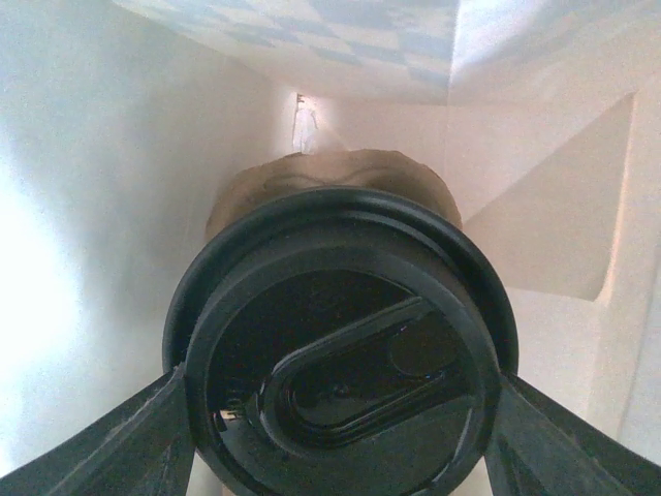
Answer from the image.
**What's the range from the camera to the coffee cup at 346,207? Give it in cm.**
8.9 cm.

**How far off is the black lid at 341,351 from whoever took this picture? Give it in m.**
0.085 m.

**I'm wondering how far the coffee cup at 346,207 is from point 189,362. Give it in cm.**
4.6 cm.

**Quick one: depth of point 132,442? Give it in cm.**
6.5 cm.

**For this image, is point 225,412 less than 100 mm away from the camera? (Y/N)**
Y.

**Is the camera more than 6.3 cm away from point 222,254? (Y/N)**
Y.

